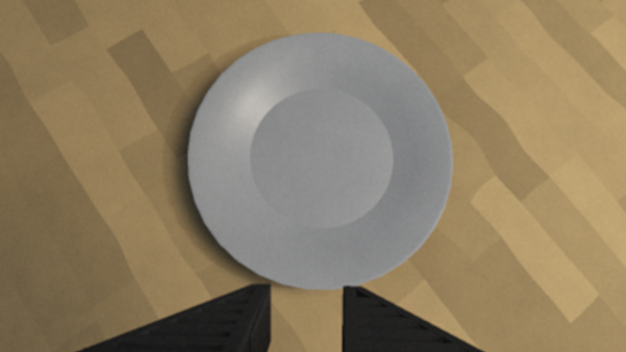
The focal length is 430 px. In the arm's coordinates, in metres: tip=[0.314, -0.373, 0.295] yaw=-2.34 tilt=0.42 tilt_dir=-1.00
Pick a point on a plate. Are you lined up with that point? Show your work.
Plate: at (320, 161)
Where the gripper would land: (299, 286)
Offset right in the image ≈ 0.011 m
Offset up in the image ≈ 0.097 m
Image right, in the arm's axes = (cos(yaw), sin(yaw)) = (cos(-2.34), sin(-2.34)) = (-0.696, -0.718)
Image up, in the arm's axes = (-sin(yaw), cos(yaw)) = (0.718, -0.696)
Move = offset right * image right + offset up * image up = 0.011 * (-0.696, -0.718) + 0.097 * (0.718, -0.696) = (0.062, -0.075) m
Goal = tip + move = (0.314, -0.373) + (0.062, -0.075) = (0.376, -0.448) m
Length of the move = sqrt(0.062^2 + (-0.075)^2) = 0.097 m
Lined up (within 0.02 m)? 0.097 >= 0.02, so no
